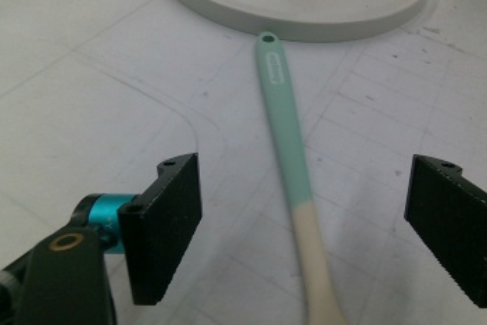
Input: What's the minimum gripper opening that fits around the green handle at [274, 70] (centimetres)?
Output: Around 1.2 cm, I'd say.
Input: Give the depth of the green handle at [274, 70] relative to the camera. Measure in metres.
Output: Depth: 0.151 m.
